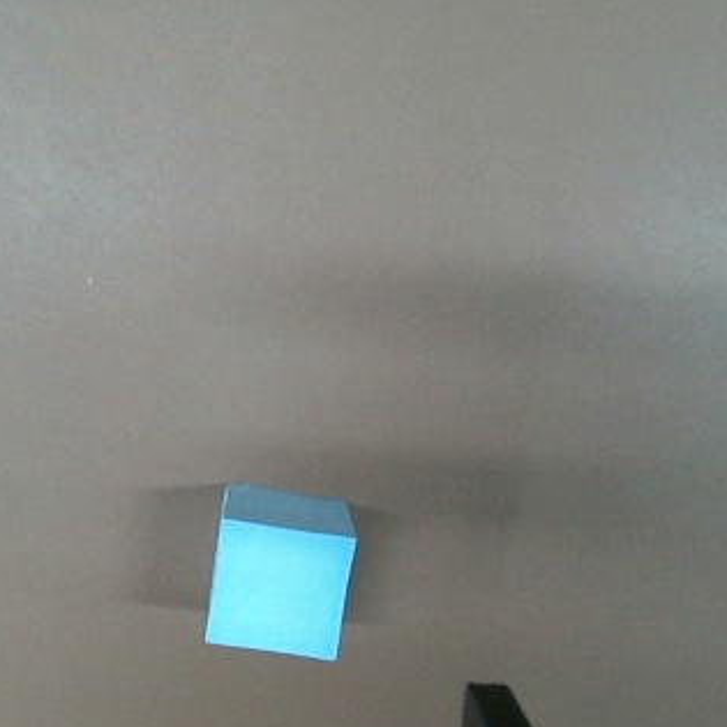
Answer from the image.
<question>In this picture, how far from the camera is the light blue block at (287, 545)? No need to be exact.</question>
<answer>16 inches</answer>
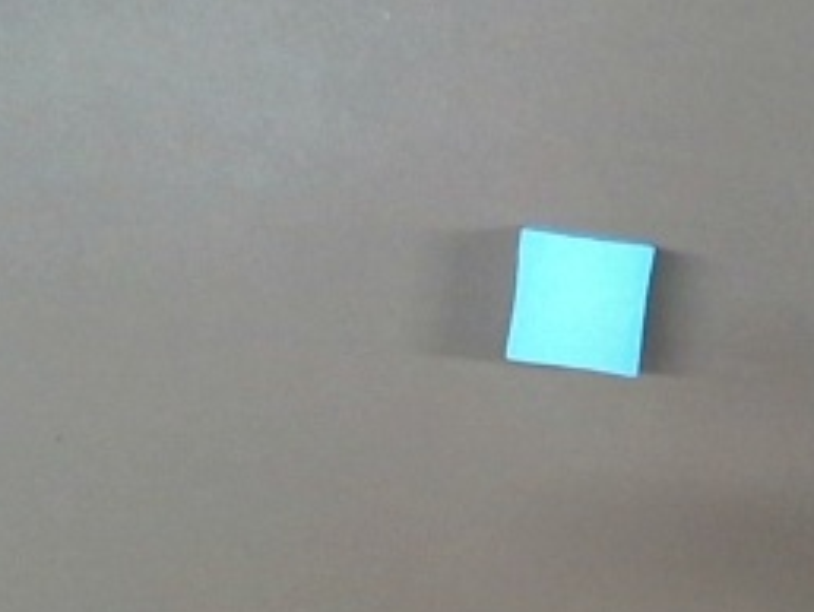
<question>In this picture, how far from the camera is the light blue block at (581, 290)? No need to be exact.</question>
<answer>22 inches</answer>
